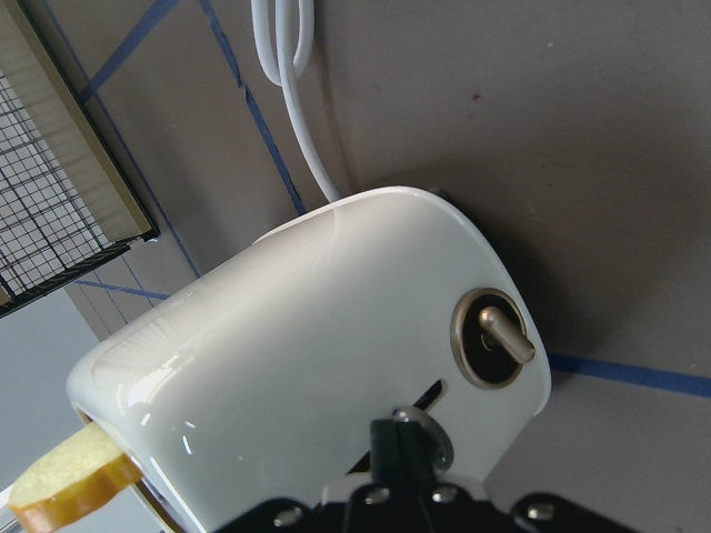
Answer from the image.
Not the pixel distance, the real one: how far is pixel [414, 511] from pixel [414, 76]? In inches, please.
~6.7 inches
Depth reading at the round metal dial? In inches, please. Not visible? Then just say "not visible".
Around 7.8 inches.
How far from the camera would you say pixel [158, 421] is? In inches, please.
The depth is 6.1 inches.
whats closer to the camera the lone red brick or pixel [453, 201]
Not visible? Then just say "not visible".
not visible
